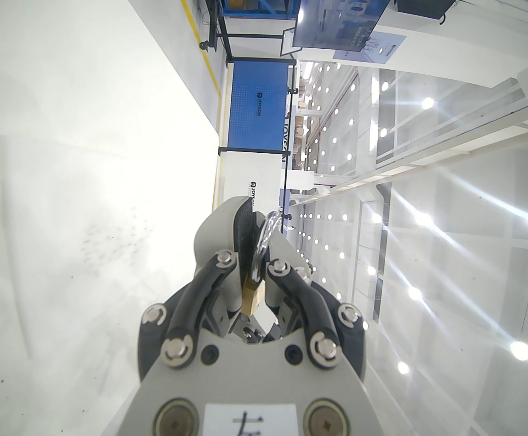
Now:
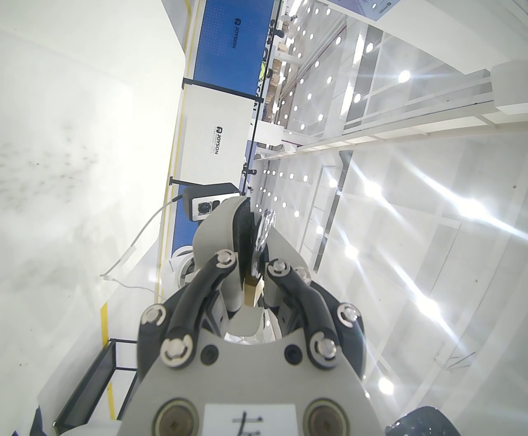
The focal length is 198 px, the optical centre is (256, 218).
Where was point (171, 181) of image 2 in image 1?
hidden
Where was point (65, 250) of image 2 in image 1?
[128, 305]
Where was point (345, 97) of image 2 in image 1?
[371, 134]
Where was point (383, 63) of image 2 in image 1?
[403, 95]
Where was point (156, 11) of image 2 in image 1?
[194, 110]
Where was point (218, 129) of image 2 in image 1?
[252, 183]
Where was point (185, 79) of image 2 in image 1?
[220, 148]
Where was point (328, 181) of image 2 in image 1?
[371, 217]
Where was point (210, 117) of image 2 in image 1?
[245, 175]
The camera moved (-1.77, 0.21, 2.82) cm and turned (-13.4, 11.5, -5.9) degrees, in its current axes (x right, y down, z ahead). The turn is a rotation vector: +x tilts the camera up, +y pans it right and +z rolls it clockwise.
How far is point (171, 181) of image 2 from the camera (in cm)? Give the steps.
Same point in image 1: hidden, so can't triangulate
Depth by eye: about 295.8 cm
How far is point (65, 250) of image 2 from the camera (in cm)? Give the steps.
Same point in image 1: (128, 305)
Lens distortion: too large to triangulate
Depth by eye: about 24.4 cm
